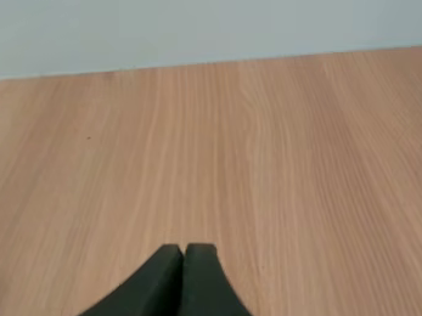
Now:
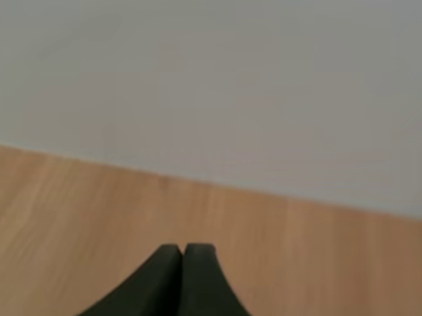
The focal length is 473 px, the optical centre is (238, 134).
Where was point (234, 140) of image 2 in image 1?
[166, 7]
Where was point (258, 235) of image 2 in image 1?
[213, 93]
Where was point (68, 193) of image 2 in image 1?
[7, 104]
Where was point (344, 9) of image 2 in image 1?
out of view
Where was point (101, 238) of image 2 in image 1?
[47, 127]
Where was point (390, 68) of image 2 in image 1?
out of view
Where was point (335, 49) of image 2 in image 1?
out of view
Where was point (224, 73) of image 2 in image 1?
out of view
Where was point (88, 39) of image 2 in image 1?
out of view
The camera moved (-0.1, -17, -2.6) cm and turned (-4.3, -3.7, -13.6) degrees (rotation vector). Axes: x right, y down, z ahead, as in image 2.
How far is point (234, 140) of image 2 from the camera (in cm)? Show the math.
In image 1: (166, 7)
Lens distortion: small
With the camera's turn undone = (166, 7) rotated by (4.3, 3.7, 13.6) degrees = (232, -41)
Disparity in y = -41 - 140 = -181 px
Pixels from centre = -41 - 134 = -175 px
Depth = (focal length * move down - pixels from centre * move ahead) / disparity = (473 * (-17) - (-175) * (-2.6)) / (-181) = (-8041 - 455) / (-181) = -8496 / (-181) = 46.9 cm
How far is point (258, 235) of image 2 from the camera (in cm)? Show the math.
In image 1: (213, 93)
Lens distortion: small
With the camera's turn undone = (213, 93) rotated by (4.3, 3.7, 13.6) degrees = (258, 56)
Disparity in y = 56 - 235 = -179 px
Pixels from centre = 56 - 134 = -78 px
Depth = (focal length * move down - pixels from centre * move ahead) / disparity = (473 * (-17) - (-78) * (-2.6)) / (-179) = (-8041 - 202.8) / (-179) = -8243.8 / (-179) = 46.1 cm
